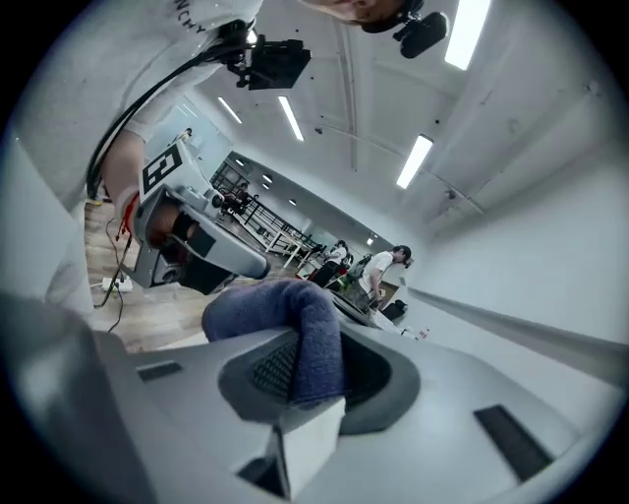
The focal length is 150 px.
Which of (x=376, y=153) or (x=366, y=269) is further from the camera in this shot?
(x=376, y=153)

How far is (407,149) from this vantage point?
2301 mm

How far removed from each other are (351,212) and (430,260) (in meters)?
2.309

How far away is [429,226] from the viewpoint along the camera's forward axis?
3.365 m

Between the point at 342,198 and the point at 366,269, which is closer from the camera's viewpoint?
the point at 366,269

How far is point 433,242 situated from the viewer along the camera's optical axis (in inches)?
127.13

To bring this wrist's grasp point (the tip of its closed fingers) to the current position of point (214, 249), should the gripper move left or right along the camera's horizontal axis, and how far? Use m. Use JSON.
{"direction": "left", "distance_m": 0.080}

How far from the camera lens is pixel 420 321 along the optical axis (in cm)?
209.9

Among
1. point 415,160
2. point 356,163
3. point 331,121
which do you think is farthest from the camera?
point 356,163

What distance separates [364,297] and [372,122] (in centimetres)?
315.9

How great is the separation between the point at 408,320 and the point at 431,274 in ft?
3.358

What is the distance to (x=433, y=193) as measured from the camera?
2.532m

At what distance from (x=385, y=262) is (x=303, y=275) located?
2.504 metres

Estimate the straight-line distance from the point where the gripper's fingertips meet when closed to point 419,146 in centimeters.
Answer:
238.5

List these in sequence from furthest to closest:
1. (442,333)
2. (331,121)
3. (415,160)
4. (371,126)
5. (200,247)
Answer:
(331,121)
(371,126)
(415,160)
(442,333)
(200,247)

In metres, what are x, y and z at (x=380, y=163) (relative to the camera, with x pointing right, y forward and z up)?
(1.470, 3.051, 2.034)

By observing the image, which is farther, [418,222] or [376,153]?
[418,222]

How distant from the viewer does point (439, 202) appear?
2.594 meters

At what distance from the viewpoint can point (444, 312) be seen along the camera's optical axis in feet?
5.479

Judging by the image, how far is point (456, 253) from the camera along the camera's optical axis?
205.2 centimetres

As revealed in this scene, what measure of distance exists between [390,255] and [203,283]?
173.7 cm

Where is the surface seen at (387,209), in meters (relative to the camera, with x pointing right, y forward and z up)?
(1.863, 3.696, 1.114)

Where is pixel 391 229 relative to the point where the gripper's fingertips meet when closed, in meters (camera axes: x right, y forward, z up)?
(1.917, 3.511, 0.598)

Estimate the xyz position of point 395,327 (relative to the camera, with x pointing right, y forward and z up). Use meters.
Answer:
(0.951, 1.591, -0.936)

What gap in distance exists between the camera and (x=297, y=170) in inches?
174.80

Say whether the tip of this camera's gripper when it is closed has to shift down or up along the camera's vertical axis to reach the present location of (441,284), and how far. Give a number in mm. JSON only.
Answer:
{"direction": "down", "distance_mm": 512}

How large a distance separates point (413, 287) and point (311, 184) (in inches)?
153.62
